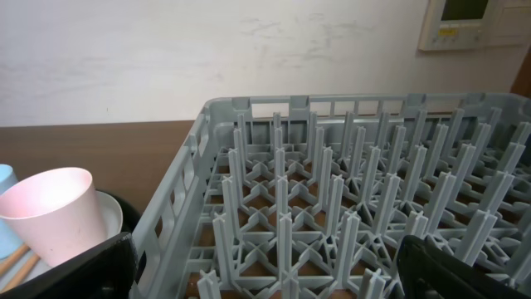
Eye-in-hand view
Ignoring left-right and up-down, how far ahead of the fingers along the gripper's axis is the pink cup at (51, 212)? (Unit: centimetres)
Roughly 11.5 cm.
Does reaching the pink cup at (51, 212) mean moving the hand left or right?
Pretty sure it's left.
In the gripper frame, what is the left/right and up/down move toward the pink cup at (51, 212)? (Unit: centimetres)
Move 18.5 cm to the left and 7.5 cm down.
